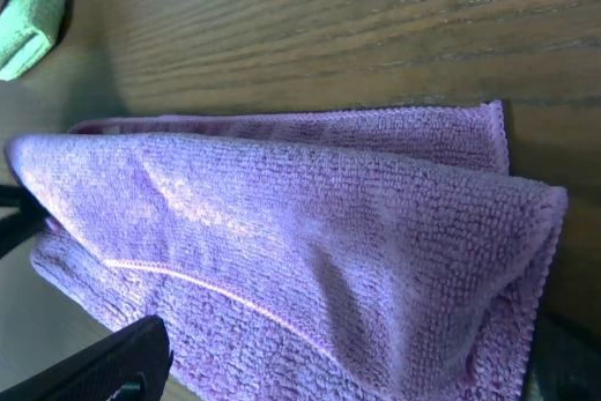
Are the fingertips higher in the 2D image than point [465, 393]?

Yes

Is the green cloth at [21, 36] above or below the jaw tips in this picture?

Above

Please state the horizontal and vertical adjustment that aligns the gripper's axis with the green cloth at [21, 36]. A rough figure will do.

Left by 11 inches and up by 3 inches

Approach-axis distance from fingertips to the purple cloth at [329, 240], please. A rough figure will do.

Approximately 1 inch

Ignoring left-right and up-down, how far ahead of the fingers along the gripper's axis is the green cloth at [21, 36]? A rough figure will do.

Approximately 11 inches

